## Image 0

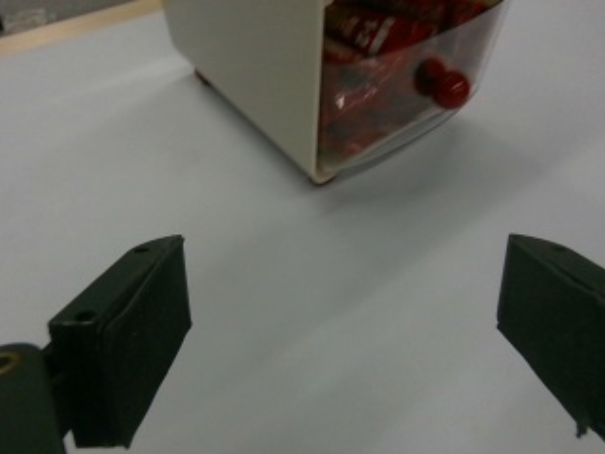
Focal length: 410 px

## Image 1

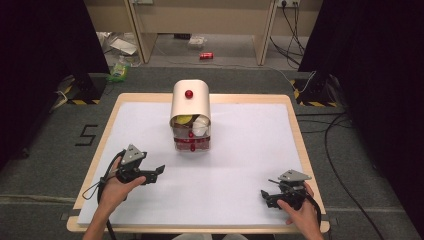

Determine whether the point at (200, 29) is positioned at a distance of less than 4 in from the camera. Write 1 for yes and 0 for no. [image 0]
0

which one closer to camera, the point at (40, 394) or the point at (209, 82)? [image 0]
point at (40, 394)

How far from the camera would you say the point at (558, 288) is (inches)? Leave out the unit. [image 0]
3.0

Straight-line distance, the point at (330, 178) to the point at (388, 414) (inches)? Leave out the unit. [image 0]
4.9

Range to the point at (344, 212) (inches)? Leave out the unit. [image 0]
8.5

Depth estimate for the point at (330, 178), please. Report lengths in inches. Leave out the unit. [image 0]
9.1

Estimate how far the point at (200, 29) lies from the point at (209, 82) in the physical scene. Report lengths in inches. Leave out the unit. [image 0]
2.3

